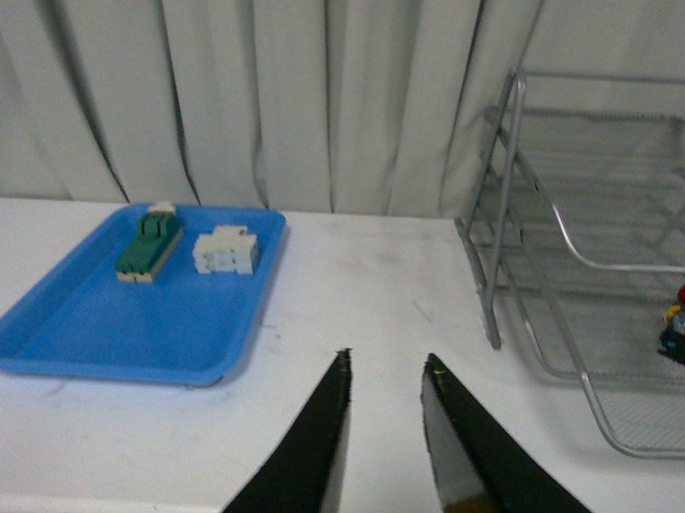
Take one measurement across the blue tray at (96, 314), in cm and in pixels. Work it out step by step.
True span: about 27.2 cm
Edges: (38, 284), (262, 300)
Apparent span = sqrt((262 - 38)^2 + (300 - 284)^2) = 225 px
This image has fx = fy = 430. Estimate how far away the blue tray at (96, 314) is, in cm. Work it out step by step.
Distance from the camera = focal length * true span / apparent span = 430 * 27.2 / 225 = 52.0 cm
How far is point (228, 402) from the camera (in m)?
0.41
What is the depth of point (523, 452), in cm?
7.0
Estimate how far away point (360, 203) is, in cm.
70.1
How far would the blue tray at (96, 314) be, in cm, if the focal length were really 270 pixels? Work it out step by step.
Distance from the camera = focal length * true span / apparent span = 270 * 27.2 / 225 = 32.6 cm
